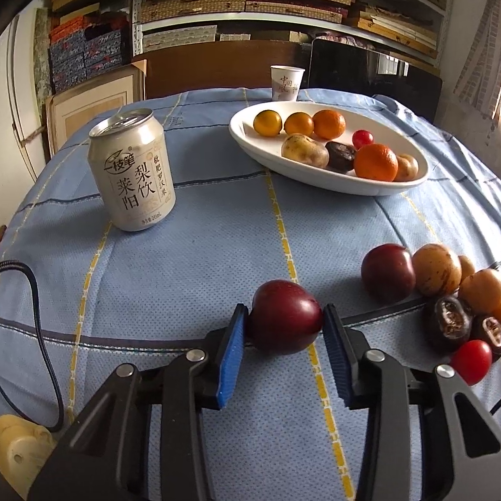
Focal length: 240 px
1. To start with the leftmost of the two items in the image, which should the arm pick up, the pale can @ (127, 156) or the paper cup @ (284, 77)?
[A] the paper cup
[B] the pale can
B
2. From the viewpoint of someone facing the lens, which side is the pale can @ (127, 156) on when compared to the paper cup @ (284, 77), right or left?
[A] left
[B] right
B
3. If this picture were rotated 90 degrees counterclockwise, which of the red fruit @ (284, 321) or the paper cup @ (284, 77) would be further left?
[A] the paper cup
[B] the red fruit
A
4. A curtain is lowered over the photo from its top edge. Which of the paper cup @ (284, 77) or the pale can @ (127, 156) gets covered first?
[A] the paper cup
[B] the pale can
A
